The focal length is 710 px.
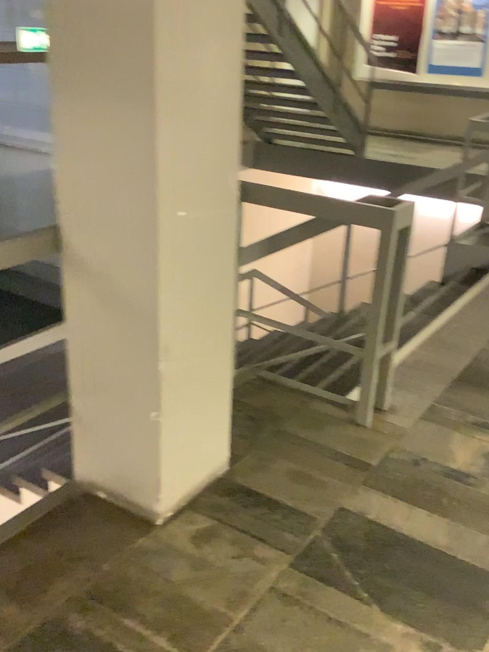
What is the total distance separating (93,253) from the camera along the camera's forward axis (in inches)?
77.6

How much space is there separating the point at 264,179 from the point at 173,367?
36.6 inches

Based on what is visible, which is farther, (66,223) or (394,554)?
(394,554)

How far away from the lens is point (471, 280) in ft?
15.4

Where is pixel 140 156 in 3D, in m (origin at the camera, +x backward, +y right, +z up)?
(-1.82, -0.27, 0.43)

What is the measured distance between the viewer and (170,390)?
221 centimetres

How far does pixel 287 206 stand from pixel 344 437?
93 cm

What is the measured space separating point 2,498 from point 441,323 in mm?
3022

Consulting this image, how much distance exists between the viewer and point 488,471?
2.62 metres

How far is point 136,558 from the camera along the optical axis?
2125mm

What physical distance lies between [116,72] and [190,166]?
0.36 m

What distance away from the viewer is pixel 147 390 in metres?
2.08

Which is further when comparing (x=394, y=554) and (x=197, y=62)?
(x=394, y=554)

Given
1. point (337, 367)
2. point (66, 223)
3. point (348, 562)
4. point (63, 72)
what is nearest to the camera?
point (63, 72)

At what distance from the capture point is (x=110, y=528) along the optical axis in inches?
88.2

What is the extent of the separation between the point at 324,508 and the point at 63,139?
142 centimetres

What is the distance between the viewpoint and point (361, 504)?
2.40m

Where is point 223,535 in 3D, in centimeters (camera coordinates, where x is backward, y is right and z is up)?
(-224, -6, -65)

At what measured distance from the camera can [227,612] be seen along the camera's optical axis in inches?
76.5

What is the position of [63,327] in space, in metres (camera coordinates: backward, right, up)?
(-2.14, -0.54, 0.00)

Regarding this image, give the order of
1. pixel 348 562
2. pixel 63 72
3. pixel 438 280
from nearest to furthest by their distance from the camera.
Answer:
pixel 63 72
pixel 348 562
pixel 438 280

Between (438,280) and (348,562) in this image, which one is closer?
(348,562)

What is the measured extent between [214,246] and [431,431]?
127cm
